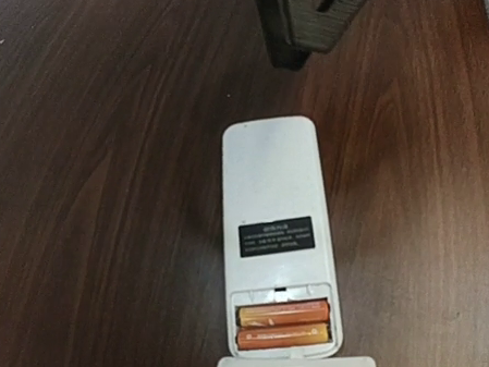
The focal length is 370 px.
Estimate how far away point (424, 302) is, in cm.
17.9
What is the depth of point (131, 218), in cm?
21.1
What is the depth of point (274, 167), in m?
0.193
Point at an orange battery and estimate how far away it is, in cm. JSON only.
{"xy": [307, 333], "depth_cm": 16.7}
